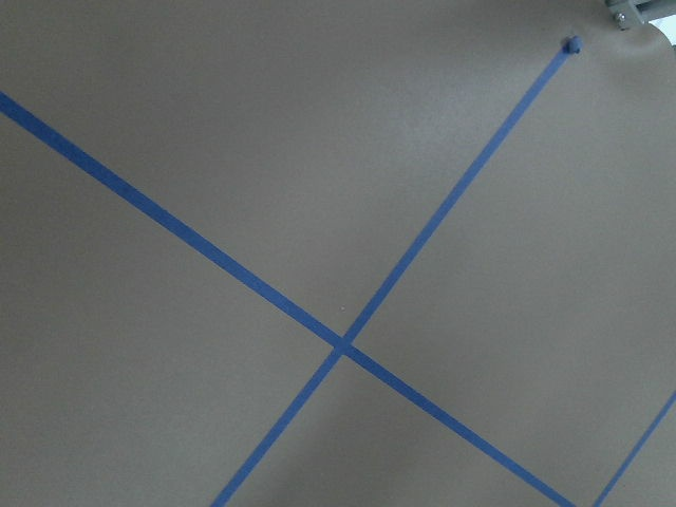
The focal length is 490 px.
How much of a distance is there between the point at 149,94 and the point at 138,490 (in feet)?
0.945

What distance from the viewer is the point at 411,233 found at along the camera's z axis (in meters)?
0.408

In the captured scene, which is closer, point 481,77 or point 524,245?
point 481,77

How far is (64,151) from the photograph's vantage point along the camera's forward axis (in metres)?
0.310

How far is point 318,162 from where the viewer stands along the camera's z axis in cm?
36.8

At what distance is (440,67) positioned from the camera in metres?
0.387

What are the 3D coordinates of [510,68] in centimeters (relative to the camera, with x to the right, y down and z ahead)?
(14.3, -15.7, 40.9)

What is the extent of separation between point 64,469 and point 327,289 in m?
0.229

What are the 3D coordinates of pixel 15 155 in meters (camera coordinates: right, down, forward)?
(-0.199, -0.062, 0.301)

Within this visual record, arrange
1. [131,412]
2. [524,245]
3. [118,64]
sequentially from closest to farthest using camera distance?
[118,64] → [131,412] → [524,245]

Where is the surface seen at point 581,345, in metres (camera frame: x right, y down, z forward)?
(0.248, 0.091, 0.501)

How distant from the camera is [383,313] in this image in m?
0.413

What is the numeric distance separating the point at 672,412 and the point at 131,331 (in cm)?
59.9

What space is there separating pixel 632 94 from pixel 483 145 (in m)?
0.170

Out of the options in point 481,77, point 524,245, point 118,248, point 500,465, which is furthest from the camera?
point 500,465

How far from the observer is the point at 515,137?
0.425 m

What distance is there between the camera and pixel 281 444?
404 millimetres

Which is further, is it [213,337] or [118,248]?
[213,337]

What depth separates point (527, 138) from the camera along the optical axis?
428 millimetres

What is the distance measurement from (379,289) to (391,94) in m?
0.155

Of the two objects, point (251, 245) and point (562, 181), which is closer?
point (251, 245)

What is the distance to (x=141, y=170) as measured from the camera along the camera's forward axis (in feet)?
1.075

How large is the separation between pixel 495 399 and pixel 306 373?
198 millimetres
